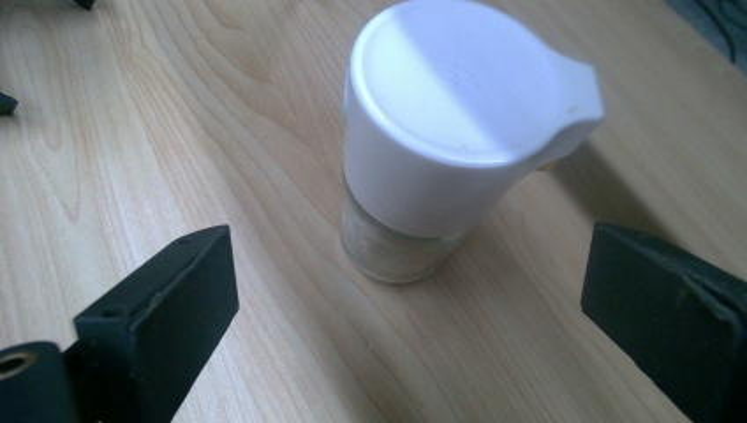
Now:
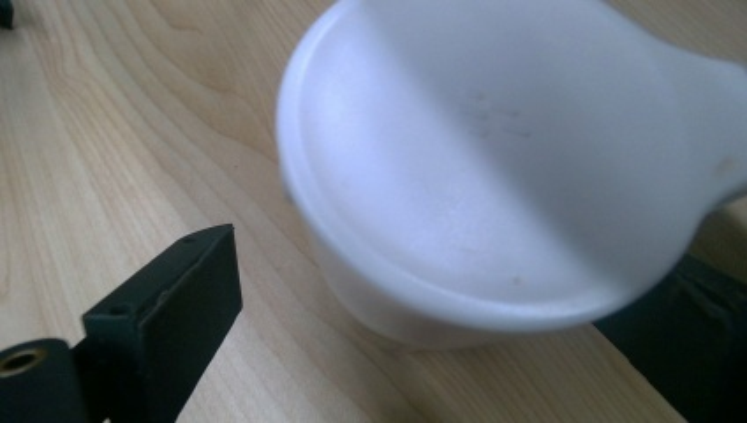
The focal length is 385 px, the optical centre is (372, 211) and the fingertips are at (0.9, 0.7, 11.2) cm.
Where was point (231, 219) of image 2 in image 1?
[261, 177]
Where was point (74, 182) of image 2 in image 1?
[135, 137]
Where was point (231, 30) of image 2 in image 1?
[269, 32]
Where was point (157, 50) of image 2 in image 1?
[208, 41]
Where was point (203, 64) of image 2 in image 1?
[245, 56]
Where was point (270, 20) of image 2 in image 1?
[301, 27]
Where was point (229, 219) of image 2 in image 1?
[259, 177]
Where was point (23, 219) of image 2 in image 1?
[92, 161]
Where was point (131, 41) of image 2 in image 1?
[187, 32]
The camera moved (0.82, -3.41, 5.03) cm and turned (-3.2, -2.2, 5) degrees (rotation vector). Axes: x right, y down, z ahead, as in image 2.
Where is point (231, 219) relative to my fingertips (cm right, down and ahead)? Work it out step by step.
In image 1: (261, 177)
Lens distortion: small
Without the rotation = (261, 177) rotated by (3.2, 2.2, -5) degrees = (273, 165)
Shift in y = 165 - 219 = -54 px
Pixels from centre = 165 - 211 = -46 px
Depth = (focal length · move down - pixels from centre · move ahead) / shift = (385 · (-3.41) - (-46) · 5.03) / (-54) = (-1312.85 - (-231.38)) / (-54) = -1081.47 / (-54) = 20.0 cm
Right of the camera = (x - centre x) · depth / focal length = (231 - 372) · 20.0 / 385 = -7.3 cm
Down from the camera = (y - centre y) · depth / focal length = (219 - 211) · 20.0 / 385 = 0.4 cm
Offset = (right, down, depth) - fingertips = (-7.3, 0.4, 20.0) - (0.9, 0.7, 11.2) = (-8.2, -0.3, 8.8) cm
Between the fingers? no
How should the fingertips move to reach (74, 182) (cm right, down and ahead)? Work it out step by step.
In image 1: (135, 137)
Lens distortion: small
Without the rotation = (135, 137) rotated by (3.2, 2.2, -5) degrees = (146, 137)
Shift in x = 146 - 74 = 72 px
Pixels from centre = 146 - 372 = -226 px
Depth = (focal length · move right - pixels from centre · move ahead) / shift = (385 · 0.82 - (-226) · 5.03) / 72 = (315.7 - (-1136.78)) / 72 = 1452.48 / 72 = 20.2 cm
Right of the camera ≈ -15.8 cm
Down from the camera ≈ -1.5 cm
Offset = (right, down, depth) - fingertips = (-15.8, -1.5, 20.2) - (0.9, 0.7, 11.2) = (-16.7, -2.2, 9.0) cm
Between the fingers? no
